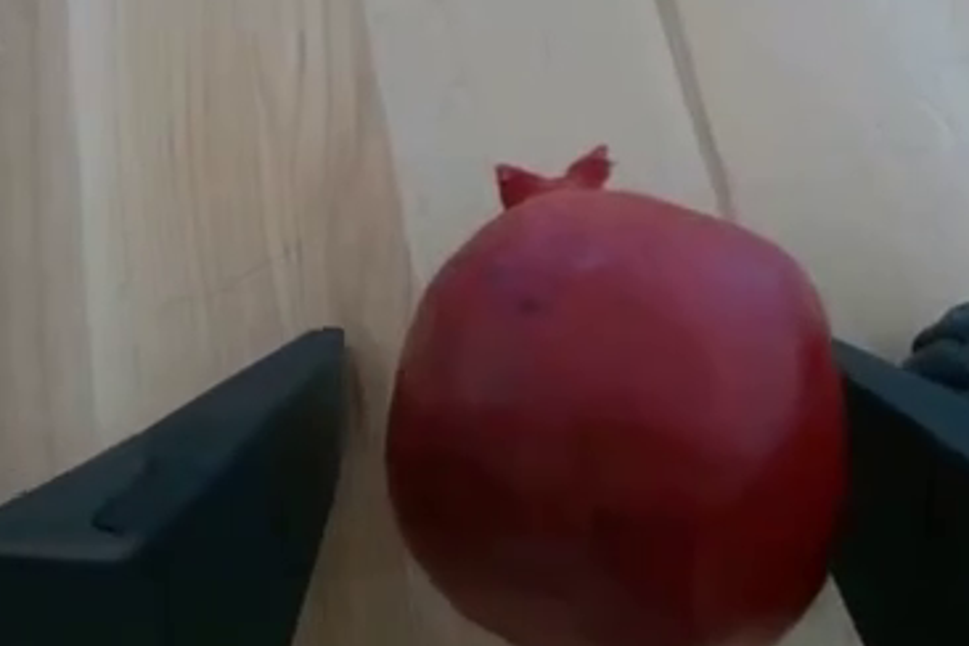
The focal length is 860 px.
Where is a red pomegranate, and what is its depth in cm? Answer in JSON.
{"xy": [612, 427], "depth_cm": 6.7}
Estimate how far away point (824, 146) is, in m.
0.122
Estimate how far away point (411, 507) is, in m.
0.077
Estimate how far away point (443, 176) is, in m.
0.119
